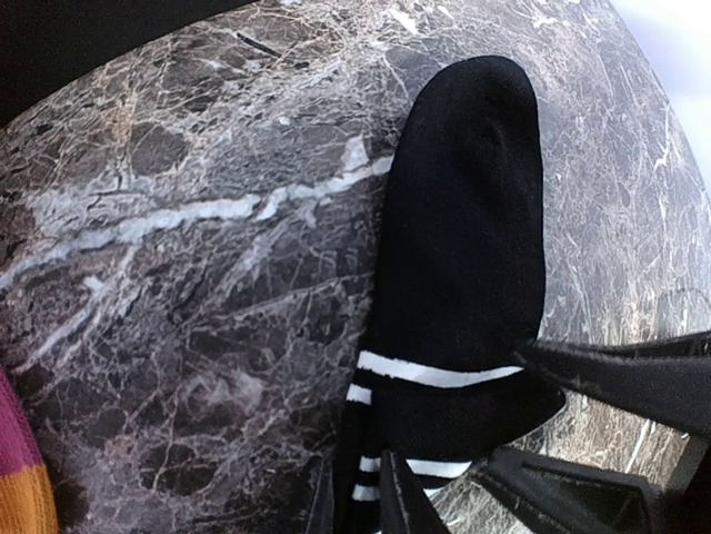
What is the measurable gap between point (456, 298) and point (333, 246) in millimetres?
43

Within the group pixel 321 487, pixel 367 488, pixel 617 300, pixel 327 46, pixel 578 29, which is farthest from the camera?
pixel 578 29

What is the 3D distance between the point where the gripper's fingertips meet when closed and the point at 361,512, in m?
0.01

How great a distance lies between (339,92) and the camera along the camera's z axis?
0.383 ft

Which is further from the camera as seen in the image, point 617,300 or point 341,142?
point 617,300

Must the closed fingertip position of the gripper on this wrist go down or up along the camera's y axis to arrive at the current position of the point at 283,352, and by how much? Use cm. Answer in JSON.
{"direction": "up", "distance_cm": 3.2}

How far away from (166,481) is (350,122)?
0.385 ft

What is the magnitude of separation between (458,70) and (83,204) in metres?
0.14

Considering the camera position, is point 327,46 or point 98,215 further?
point 327,46

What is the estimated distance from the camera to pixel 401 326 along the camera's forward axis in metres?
0.11

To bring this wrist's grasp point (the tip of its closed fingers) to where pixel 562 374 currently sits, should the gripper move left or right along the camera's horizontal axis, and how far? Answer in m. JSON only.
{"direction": "right", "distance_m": 0.067}

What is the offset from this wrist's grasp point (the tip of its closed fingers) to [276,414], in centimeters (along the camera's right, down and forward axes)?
(-2.1, -1.6, 0.2)

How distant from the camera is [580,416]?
0.14 meters

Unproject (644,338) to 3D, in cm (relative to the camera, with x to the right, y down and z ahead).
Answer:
(18.4, 4.3, 18.2)

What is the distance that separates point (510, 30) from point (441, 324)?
0.17 meters

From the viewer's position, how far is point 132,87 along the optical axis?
90 millimetres

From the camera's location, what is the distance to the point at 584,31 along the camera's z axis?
224mm

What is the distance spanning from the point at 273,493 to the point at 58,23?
0.493 ft

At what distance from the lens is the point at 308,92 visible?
0.11 meters

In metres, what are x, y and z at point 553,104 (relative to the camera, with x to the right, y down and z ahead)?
(0.113, -0.089, 0.172)

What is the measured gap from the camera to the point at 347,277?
10.8cm

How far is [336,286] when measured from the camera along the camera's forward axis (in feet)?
0.35

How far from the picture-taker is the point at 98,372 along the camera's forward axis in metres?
0.08

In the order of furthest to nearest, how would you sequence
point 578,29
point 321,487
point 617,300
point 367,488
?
1. point 578,29
2. point 617,300
3. point 367,488
4. point 321,487

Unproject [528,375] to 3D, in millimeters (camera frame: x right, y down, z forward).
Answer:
(66, 38, 123)

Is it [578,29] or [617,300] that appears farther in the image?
[578,29]

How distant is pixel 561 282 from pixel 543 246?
0.02 metres
